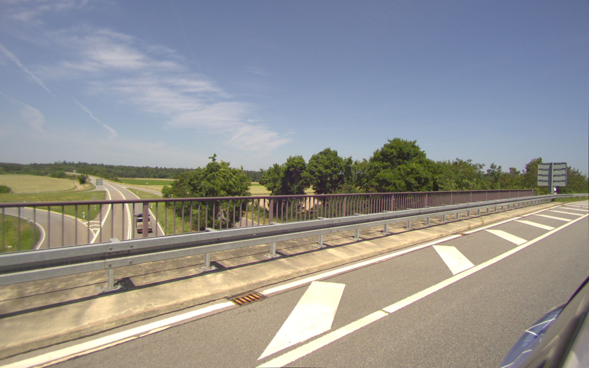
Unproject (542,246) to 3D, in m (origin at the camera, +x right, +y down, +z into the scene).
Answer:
(6.08, 1.53, 7.37)

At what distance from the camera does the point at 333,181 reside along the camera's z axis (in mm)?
51177

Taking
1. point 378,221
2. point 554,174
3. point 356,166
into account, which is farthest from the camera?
point 356,166

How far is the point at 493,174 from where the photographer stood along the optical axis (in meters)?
39.3

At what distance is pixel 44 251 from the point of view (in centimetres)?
3075

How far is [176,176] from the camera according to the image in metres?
53.4

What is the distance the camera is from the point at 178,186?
5321 centimetres

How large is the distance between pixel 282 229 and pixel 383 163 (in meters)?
17.1

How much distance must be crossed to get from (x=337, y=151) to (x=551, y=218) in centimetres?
3918

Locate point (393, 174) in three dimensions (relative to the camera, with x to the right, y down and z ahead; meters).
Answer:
(13.30, -0.72, 39.47)

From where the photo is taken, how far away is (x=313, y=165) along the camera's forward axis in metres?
50.4

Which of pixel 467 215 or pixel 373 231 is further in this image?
pixel 467 215

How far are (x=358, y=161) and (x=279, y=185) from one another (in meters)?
15.0

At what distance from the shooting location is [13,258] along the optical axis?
2734cm

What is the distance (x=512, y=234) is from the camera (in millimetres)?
9087

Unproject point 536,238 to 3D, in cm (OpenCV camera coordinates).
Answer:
(679, 154, 841)

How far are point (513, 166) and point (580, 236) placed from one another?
136ft

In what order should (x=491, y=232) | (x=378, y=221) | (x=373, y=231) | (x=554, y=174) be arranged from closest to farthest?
(x=378, y=221) → (x=373, y=231) → (x=491, y=232) → (x=554, y=174)

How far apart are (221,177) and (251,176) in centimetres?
439

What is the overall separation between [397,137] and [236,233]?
25755 millimetres

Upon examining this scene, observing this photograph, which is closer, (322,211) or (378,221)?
(378,221)

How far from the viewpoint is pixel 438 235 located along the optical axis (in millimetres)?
8433

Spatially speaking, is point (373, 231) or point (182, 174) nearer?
point (373, 231)
